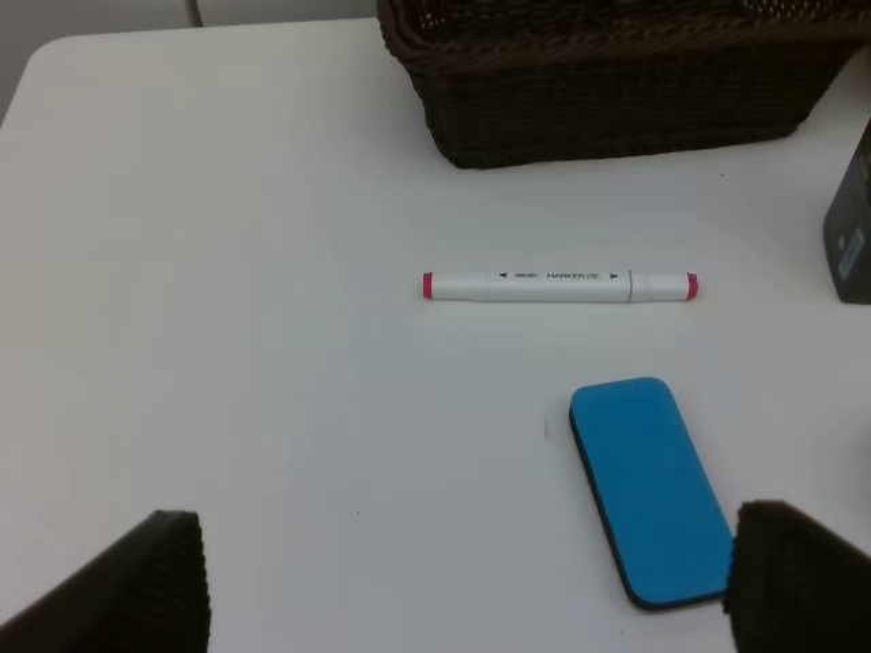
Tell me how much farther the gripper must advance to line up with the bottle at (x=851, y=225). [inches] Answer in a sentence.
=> The approach-axis offset between the TCP and the bottle at (x=851, y=225) is 12.3 inches.
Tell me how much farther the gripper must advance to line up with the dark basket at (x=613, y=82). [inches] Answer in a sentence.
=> The approach-axis offset between the TCP and the dark basket at (x=613, y=82) is 14.8 inches.
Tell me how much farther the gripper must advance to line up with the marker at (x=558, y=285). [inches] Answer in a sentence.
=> The approach-axis offset between the TCP and the marker at (x=558, y=285) is 12.6 inches.
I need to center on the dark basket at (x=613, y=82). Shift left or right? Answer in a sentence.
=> Relative to the end effector, the dark basket at (x=613, y=82) falls on the right.
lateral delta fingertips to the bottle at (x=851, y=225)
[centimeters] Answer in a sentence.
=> Measured left/right from the fingertips, the bottle at (x=851, y=225) sits 20.9 centimeters right.
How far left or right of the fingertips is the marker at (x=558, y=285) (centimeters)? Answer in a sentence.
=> The side offset from the fingertips to the marker at (x=558, y=285) works out to 6.2 centimeters right.
